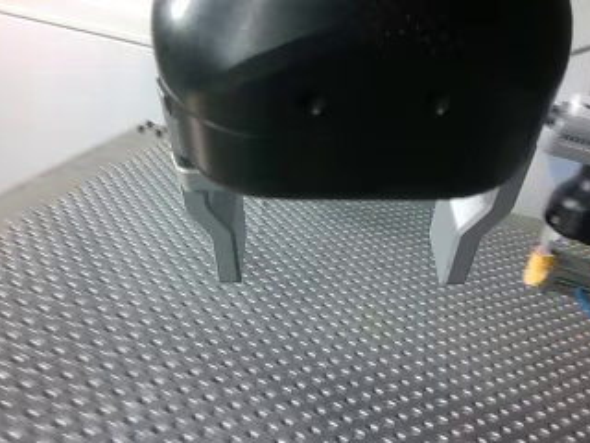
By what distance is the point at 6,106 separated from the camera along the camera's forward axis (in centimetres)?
155.6

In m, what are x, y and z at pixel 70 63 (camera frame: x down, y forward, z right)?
(-0.402, 1.457, -0.572)

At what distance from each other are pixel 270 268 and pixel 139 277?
13.4cm

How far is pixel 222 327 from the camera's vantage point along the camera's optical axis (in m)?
0.483

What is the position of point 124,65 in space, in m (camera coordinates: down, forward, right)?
(-0.388, 1.420, -0.425)

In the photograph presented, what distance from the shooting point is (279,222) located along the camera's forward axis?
686 millimetres

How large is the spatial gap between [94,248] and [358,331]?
0.273 metres

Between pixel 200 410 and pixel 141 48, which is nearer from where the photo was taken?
pixel 200 410

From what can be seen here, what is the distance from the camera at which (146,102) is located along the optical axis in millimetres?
1447

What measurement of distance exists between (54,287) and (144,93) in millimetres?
1032

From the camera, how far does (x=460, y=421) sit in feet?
1.402

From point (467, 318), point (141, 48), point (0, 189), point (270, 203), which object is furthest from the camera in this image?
point (0, 189)

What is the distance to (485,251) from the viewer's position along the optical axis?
710mm

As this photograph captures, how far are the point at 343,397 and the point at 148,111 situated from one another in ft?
3.887

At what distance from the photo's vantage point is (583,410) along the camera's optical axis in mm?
465

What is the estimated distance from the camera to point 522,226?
2.672 feet

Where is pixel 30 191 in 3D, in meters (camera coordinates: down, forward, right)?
(-0.034, 0.644, -0.300)

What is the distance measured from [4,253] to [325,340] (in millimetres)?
308

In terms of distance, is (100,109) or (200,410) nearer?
(200,410)

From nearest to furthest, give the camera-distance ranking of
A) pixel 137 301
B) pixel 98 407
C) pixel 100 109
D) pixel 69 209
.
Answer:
pixel 98 407 < pixel 137 301 < pixel 69 209 < pixel 100 109

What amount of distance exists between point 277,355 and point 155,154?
0.443 m

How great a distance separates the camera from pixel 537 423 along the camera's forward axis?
440 millimetres

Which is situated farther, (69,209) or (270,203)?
(270,203)
